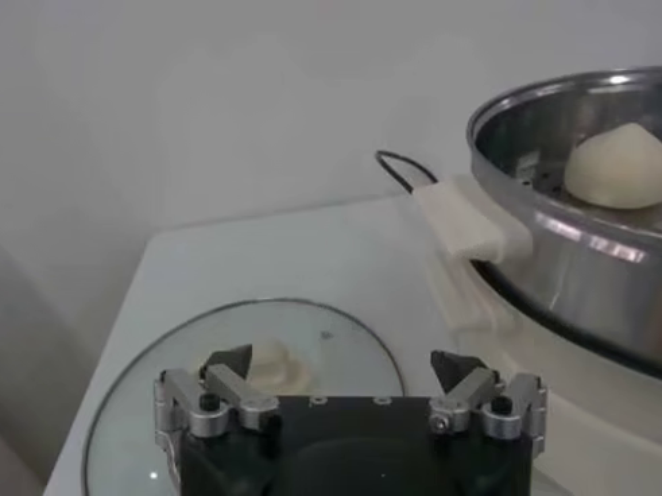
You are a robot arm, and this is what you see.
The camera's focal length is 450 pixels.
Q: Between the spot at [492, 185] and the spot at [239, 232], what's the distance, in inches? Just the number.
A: 17.4
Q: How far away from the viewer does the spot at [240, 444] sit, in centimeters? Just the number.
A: 14.1
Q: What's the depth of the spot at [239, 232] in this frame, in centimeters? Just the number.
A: 63.6
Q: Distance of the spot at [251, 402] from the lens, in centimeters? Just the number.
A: 15.4
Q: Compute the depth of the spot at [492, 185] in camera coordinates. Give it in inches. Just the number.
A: 10.1
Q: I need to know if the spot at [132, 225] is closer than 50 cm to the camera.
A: no
